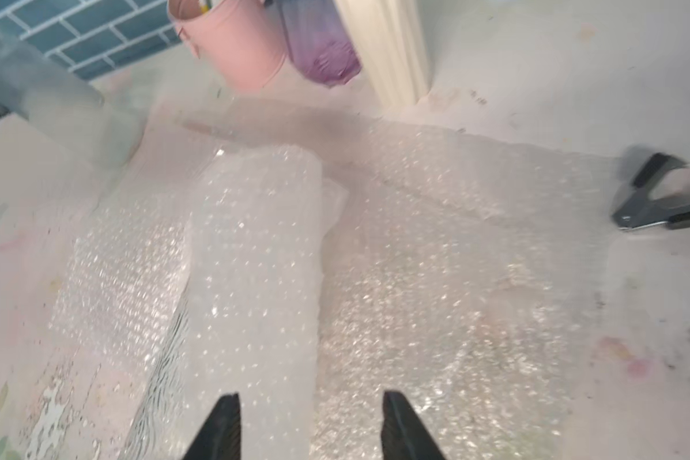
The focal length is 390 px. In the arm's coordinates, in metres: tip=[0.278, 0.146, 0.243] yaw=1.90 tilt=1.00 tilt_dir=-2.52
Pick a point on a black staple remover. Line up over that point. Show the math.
Black staple remover: pixel (665, 207)
Spot straight below the gripper: (433, 403)
Gap right in the image: about 0.175 m
Gap up in the image: about 0.116 m
Image right, in the arm's axes = (cos(yaw), sin(yaw)) = (cos(1.90), sin(1.90)) = (-0.323, 0.946)
Image up, in the arm's axes = (-sin(yaw), cos(yaw)) = (-0.946, -0.323)
Move = gap right * image right + gap up * image up = 0.175 * (-0.323, 0.946) + 0.116 * (-0.946, -0.323) = (-0.166, 0.128) m
Target = tip + move = (0.278, 0.146) + (-0.166, 0.128) = (0.112, 0.274) m
Length of the move = sqrt((-0.166)^2 + 0.128^2) = 0.210 m
Lined up before moving (within 0.02 m)? 0.210 >= 0.02, so no
